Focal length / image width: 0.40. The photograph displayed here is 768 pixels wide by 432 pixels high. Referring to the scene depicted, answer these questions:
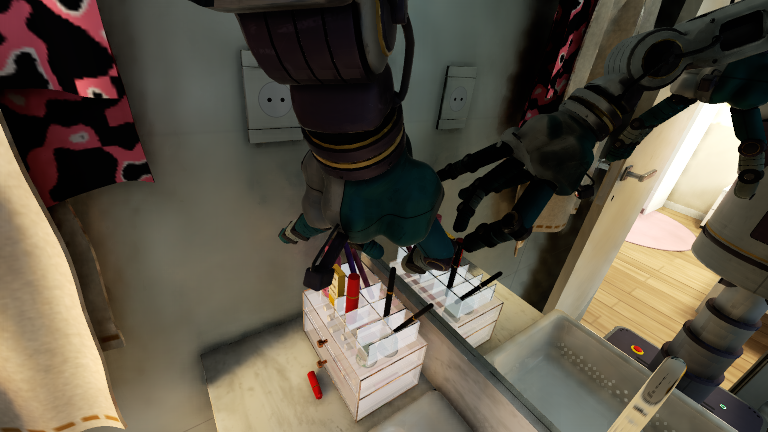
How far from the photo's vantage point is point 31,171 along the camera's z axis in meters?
0.312

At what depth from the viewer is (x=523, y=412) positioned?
1.450ft

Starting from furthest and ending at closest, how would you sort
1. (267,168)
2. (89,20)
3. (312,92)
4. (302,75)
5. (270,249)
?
(270,249)
(267,168)
(89,20)
(312,92)
(302,75)

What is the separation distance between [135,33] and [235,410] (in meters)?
0.547

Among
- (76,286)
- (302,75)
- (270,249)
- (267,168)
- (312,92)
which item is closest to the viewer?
(302,75)

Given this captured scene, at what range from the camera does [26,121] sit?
1.006 ft

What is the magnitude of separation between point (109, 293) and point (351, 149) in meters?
0.469

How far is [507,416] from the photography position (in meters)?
0.461

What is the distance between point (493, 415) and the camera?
48.4 cm

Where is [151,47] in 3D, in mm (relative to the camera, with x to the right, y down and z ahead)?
(-270, -196, 377)

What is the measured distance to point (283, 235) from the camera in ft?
1.551

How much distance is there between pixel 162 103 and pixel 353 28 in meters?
0.361

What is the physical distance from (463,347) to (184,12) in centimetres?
59.8

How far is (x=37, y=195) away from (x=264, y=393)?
1.400ft

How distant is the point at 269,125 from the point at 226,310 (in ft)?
1.153

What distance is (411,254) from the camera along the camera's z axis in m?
0.452

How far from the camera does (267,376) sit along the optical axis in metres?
0.584

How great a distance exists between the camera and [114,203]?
426 millimetres

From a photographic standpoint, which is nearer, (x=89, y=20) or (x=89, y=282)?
(x=89, y=20)

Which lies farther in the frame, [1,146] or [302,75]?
[1,146]

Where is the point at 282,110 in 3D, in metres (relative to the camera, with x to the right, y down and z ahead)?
(-0.152, -0.158, 0.485)

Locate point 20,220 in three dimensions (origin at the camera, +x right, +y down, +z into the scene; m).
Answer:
(-0.354, 0.004, 0.316)

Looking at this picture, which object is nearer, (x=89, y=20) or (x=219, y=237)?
(x=89, y=20)
